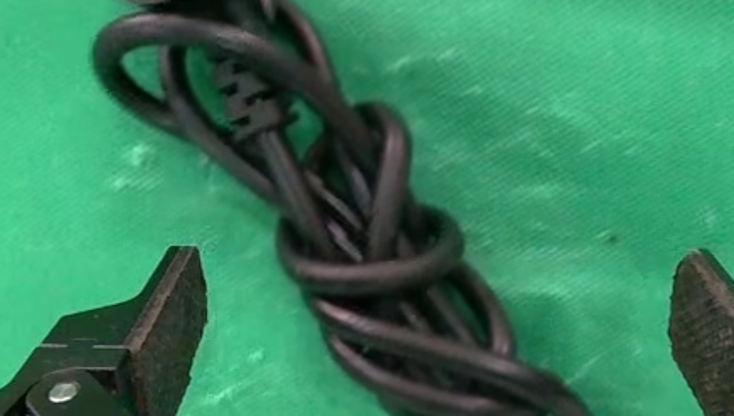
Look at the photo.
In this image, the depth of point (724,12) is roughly 13 inches.
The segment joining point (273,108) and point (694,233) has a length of 9 inches.
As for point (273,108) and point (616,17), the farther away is point (616,17).
